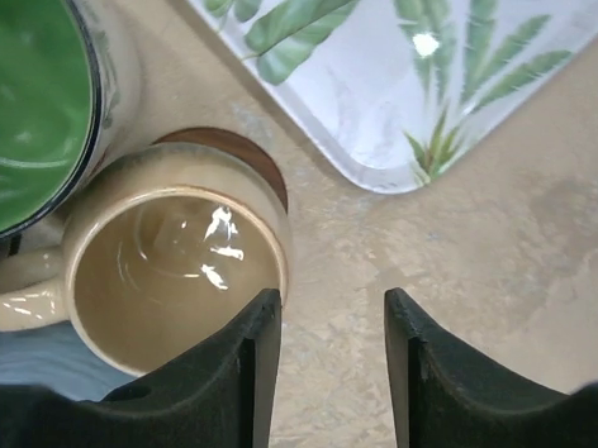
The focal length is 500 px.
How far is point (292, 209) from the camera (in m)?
0.30
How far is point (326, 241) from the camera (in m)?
0.31
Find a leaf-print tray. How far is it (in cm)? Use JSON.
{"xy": [399, 44], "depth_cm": 27.3}
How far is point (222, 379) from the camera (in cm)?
8.2
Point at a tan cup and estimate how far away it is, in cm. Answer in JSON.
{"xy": [178, 234], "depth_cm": 27.7}
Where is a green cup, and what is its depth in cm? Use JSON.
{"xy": [31, 67], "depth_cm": 23.1}
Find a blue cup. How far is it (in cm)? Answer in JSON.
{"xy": [47, 357], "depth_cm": 21.4}
